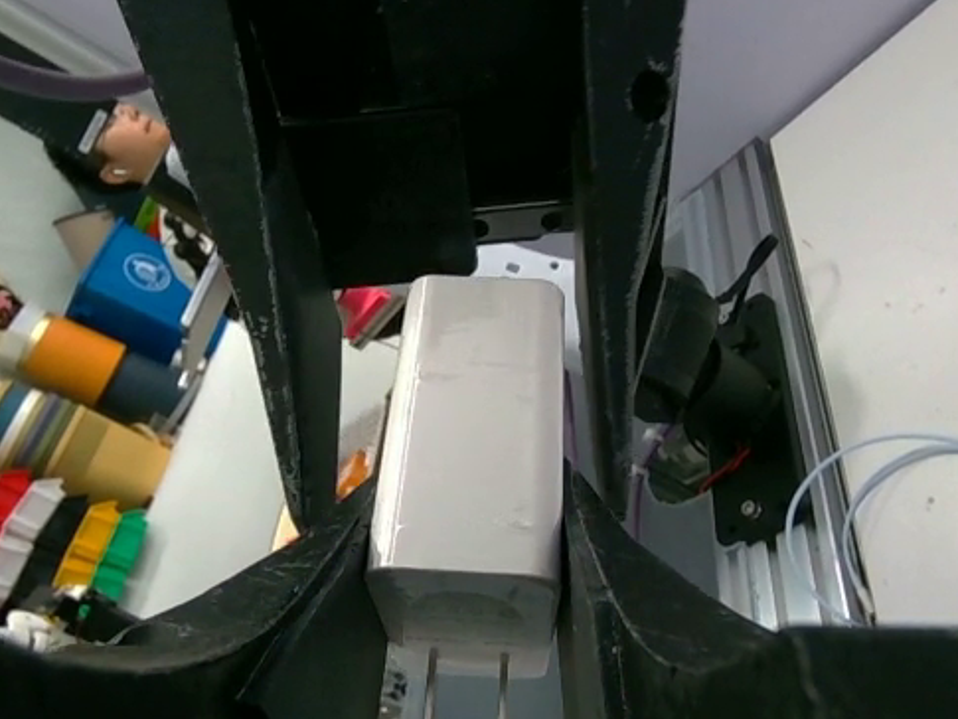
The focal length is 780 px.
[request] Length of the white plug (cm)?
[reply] 6.9
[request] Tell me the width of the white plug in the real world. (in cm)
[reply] 2.8
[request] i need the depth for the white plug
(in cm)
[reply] 11.2
